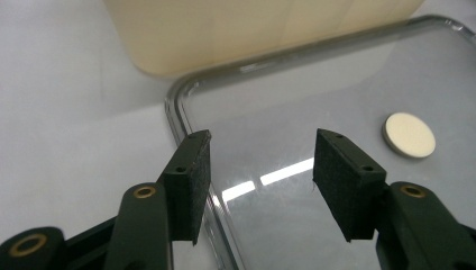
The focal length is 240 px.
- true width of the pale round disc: 3.6 cm.
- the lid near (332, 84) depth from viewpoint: 19.4 cm.
